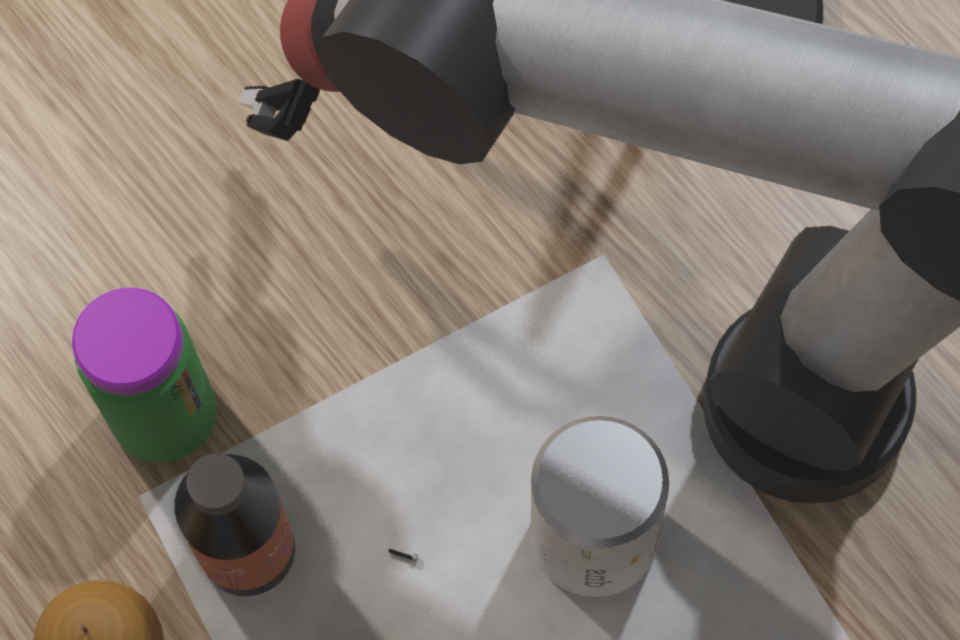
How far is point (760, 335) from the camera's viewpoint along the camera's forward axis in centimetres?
107.9

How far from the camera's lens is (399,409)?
3.951 feet

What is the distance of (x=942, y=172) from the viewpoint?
0.800 m

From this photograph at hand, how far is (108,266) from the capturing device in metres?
1.246

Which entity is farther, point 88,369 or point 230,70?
point 230,70

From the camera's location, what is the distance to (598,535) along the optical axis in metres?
1.057

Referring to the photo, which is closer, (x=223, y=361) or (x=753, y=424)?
(x=753, y=424)

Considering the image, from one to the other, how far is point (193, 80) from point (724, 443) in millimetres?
419

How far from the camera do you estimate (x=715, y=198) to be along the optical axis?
4.114 feet

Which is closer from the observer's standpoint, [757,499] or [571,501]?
[571,501]

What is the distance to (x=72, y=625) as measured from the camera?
109.2 cm

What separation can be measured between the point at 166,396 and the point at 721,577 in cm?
33.5

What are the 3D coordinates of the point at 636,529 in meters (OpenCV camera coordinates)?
(0.083, 0.111, 1.059)

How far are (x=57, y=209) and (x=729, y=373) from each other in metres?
0.451

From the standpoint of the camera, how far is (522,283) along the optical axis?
1235 mm

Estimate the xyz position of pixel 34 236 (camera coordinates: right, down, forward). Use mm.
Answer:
(-279, -52, 1255)

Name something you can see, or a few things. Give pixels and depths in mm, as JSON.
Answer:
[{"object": "can", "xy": [597, 505], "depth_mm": 1064}]

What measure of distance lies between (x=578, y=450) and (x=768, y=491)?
15.2 centimetres
